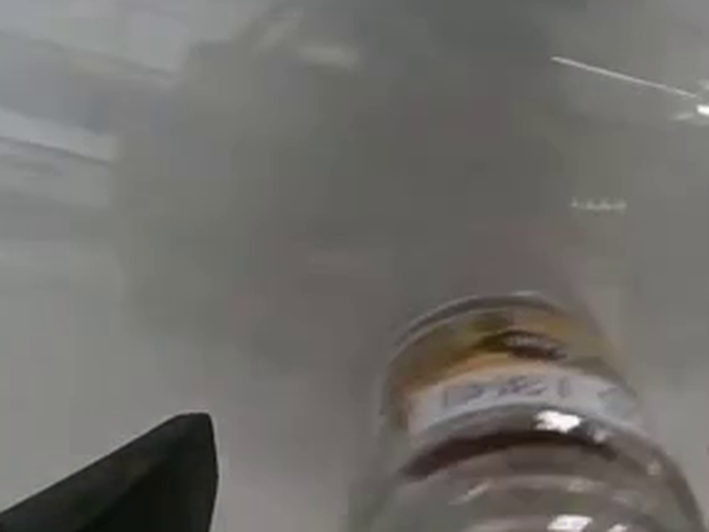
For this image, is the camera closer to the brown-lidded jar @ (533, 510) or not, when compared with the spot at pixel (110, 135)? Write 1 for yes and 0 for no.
1
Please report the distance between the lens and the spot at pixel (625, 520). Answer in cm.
approximately 7.1 cm
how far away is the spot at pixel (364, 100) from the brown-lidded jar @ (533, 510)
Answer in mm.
approximately 65 mm
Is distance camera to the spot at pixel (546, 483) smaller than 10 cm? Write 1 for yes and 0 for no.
1
